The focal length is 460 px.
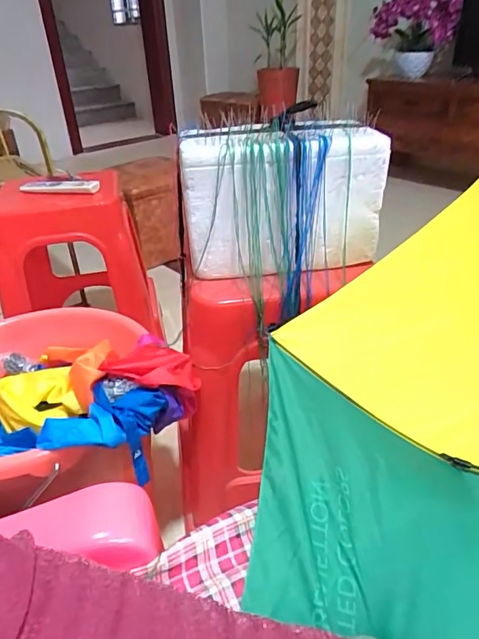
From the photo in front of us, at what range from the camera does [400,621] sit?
1.126ft

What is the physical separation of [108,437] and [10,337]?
0.38m

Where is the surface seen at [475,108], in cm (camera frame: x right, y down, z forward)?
(81.2, -72.6, 158.1)

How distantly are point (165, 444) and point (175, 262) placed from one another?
2.787 ft

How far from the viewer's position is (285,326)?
0.46 metres

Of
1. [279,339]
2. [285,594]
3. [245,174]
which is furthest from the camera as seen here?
[245,174]

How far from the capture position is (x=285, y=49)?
2.48 m

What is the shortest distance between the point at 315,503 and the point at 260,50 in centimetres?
248.7

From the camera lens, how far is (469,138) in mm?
1641

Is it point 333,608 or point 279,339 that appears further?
point 279,339

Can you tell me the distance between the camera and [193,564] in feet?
1.13

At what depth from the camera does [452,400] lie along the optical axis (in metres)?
0.47

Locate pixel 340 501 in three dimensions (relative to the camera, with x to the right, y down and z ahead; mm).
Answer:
(83, 150, 379)

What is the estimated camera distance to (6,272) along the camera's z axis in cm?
107.9

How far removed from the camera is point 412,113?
5.660 ft

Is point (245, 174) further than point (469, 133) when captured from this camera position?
No

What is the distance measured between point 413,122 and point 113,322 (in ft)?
4.87

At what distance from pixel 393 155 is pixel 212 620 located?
1899mm

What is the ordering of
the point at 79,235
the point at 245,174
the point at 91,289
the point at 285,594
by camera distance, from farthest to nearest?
the point at 91,289 > the point at 79,235 > the point at 245,174 > the point at 285,594

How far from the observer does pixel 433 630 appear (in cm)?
35.1

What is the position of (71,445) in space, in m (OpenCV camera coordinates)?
(-0.206, 0.155, 0.566)

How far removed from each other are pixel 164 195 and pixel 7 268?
0.63m

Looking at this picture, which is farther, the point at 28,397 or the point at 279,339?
the point at 28,397
